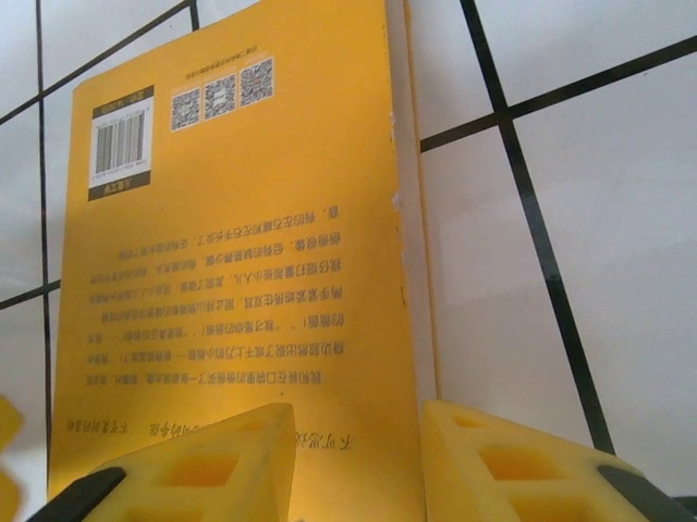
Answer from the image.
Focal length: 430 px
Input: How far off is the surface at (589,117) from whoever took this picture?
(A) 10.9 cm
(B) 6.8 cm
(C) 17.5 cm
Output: (A)
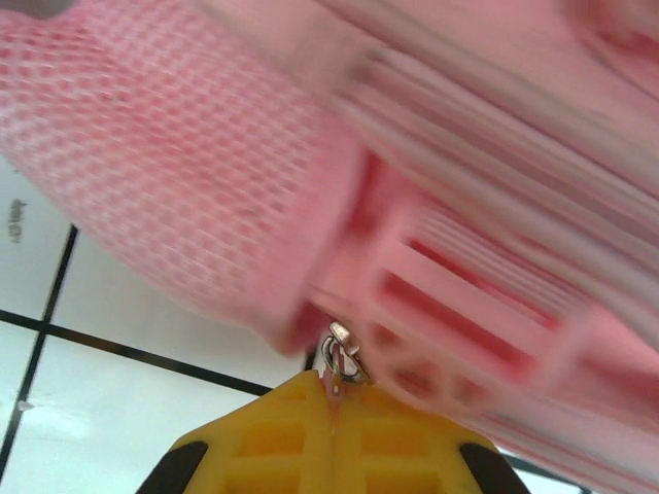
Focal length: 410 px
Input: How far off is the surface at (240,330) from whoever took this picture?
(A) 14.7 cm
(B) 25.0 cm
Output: (A)
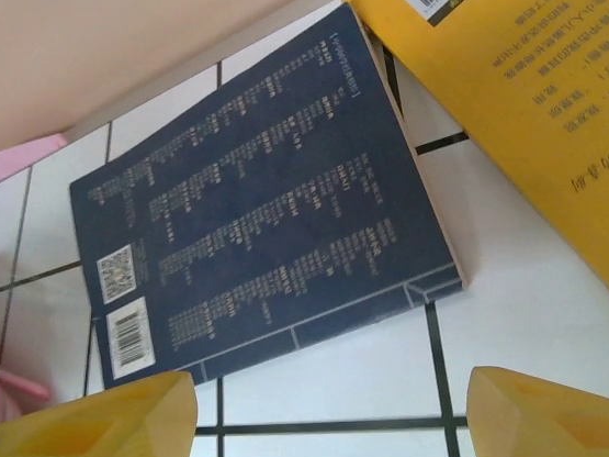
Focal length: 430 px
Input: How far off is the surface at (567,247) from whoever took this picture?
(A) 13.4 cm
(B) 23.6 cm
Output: (A)
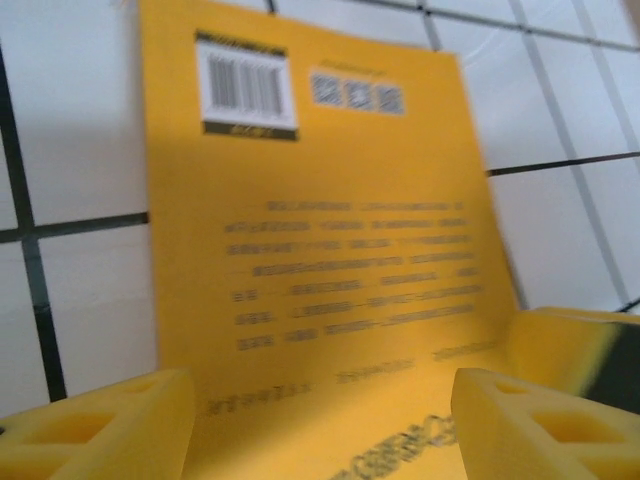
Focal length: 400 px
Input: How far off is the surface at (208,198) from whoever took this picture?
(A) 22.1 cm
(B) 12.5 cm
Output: (B)
